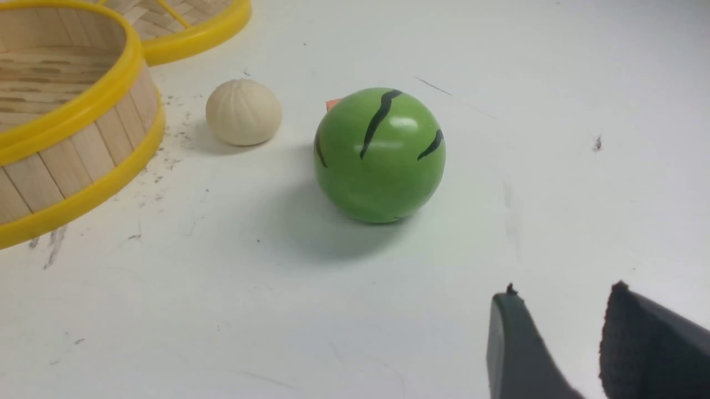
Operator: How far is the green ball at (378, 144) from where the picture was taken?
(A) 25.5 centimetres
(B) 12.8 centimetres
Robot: A
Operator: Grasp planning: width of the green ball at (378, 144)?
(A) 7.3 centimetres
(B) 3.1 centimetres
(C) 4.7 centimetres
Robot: A
